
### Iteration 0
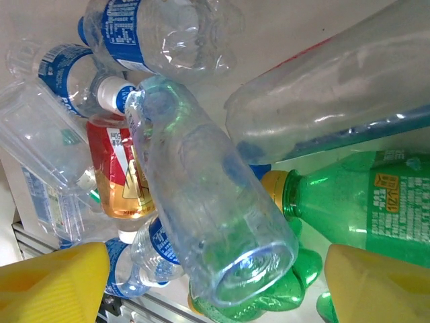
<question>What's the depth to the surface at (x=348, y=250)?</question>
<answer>around 8.3 cm</answer>
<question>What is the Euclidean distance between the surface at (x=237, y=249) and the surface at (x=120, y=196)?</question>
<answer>around 16.1 cm</answer>
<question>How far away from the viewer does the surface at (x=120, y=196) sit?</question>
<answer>around 23.4 cm</answer>
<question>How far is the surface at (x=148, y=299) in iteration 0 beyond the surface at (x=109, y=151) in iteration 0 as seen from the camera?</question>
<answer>around 14.9 cm</answer>

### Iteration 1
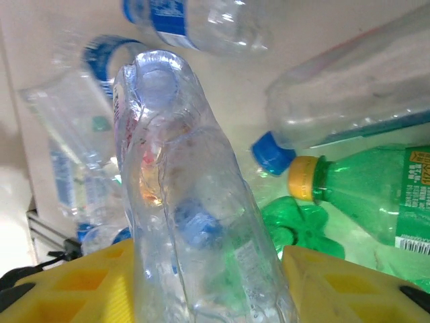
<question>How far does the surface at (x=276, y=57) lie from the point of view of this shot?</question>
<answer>around 20.2 cm</answer>
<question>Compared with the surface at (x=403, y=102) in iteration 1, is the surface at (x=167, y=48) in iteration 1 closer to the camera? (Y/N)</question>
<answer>N</answer>

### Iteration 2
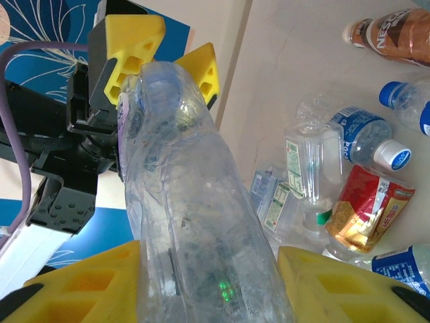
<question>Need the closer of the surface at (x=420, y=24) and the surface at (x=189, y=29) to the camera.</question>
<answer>the surface at (x=420, y=24)</answer>

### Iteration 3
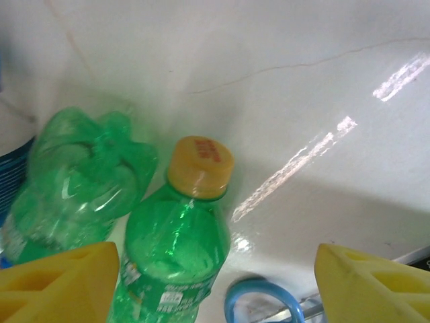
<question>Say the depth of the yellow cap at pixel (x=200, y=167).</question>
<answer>around 11.6 cm</answer>
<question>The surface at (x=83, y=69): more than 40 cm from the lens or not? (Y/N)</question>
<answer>N</answer>
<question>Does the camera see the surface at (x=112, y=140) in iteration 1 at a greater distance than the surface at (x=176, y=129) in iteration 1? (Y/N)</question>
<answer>Y</answer>
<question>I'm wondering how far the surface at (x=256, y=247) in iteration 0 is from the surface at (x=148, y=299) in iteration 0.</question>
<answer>around 32.5 cm</answer>
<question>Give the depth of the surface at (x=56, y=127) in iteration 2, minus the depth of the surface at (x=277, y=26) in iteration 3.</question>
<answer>12.9 cm</answer>
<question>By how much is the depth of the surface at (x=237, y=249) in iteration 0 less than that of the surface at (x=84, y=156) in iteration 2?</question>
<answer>16.9 cm</answer>
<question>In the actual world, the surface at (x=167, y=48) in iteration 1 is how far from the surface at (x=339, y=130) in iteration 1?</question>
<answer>around 19.2 cm</answer>
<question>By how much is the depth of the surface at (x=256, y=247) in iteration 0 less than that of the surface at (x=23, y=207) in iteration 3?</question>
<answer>4.0 cm</answer>
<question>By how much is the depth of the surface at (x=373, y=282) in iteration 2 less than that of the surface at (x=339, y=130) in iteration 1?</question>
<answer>7.9 cm</answer>
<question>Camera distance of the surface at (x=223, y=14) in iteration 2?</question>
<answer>around 75.1 cm</answer>
